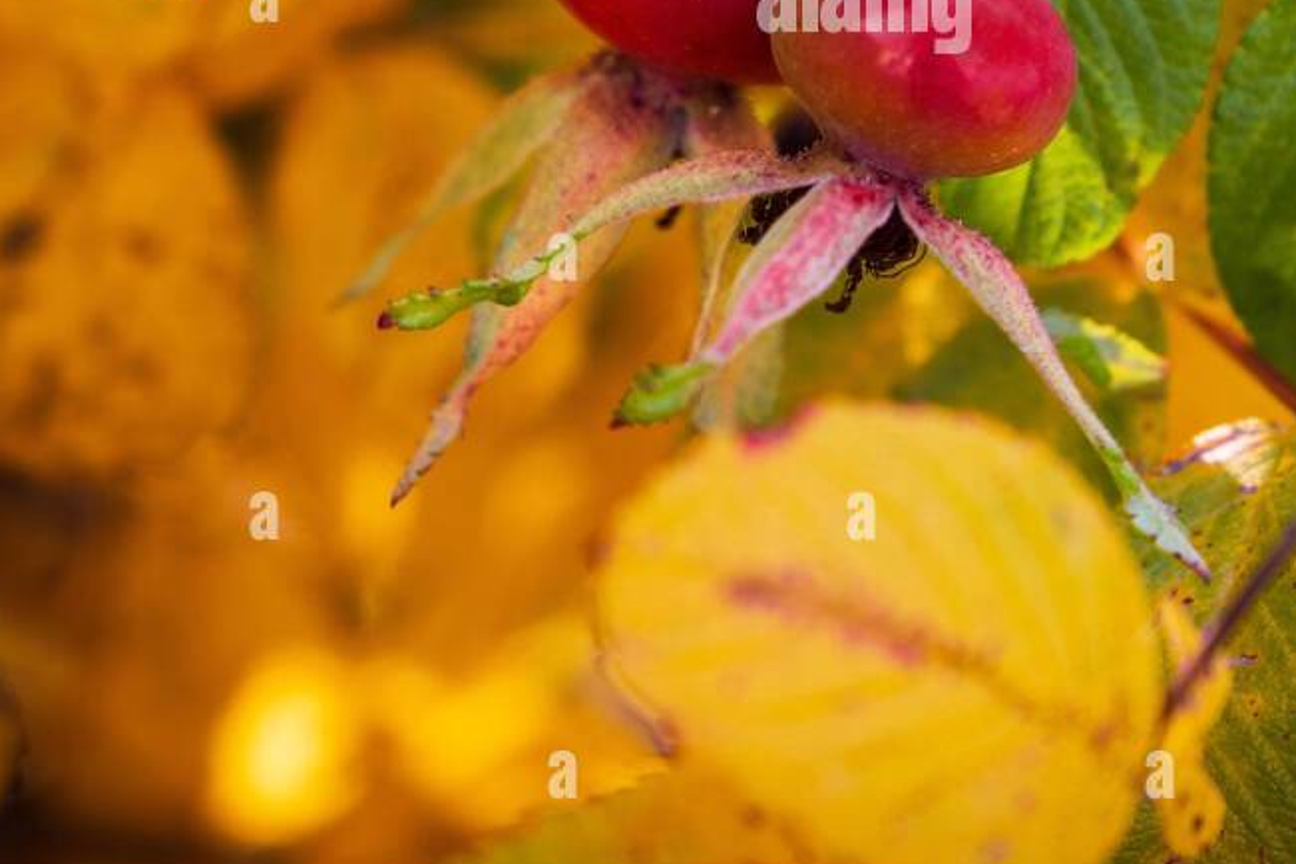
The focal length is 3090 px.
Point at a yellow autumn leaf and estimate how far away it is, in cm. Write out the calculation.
Position in the image: (892, 638)
Edges: (620, 522), (1147, 745)
Span in the image = √((1147 - 620)² + (745 - 522)²) = 572 px
Actual span ≈ 3.4 cm
Distance from the camera = focal length × actual span / span in the image = 3090 × 3.4 / 572 = 18.4 cm
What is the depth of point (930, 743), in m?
0.185
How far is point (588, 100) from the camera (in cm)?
22.3
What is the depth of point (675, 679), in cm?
18.0
